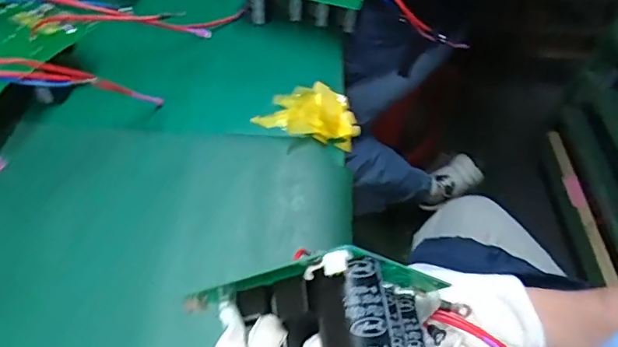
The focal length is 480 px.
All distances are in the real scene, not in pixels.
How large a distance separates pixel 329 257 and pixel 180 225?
0.809ft

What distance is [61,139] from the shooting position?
48.3 cm

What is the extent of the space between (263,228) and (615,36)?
1.057 meters

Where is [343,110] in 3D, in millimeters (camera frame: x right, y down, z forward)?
(37, -68, 523)

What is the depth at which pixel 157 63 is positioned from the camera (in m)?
0.528

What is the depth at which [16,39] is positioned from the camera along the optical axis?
1.573 ft

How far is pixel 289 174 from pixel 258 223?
0.063m

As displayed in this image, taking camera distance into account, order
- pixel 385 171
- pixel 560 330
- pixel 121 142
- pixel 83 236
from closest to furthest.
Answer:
pixel 560 330 → pixel 83 236 → pixel 121 142 → pixel 385 171

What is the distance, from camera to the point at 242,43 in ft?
1.958

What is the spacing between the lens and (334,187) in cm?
47.2

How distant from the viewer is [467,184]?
1.096 metres

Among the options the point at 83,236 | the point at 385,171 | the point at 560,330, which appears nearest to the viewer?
the point at 560,330

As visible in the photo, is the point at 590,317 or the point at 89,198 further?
the point at 89,198

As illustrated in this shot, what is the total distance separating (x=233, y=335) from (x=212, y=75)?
37.8cm

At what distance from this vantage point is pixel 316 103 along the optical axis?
51.0 cm

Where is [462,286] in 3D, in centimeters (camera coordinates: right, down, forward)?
(12.1, 8.9, 38.2)

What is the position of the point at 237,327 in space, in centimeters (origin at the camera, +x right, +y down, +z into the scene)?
(-3.7, 8.0, 25.2)

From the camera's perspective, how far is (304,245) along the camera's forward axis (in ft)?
1.411

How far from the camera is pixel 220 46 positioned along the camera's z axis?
22.82 inches

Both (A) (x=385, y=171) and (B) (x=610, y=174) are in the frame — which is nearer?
(A) (x=385, y=171)

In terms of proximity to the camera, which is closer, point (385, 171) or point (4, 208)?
point (4, 208)

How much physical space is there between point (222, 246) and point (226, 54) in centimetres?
25.9

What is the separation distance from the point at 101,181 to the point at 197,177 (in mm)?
89
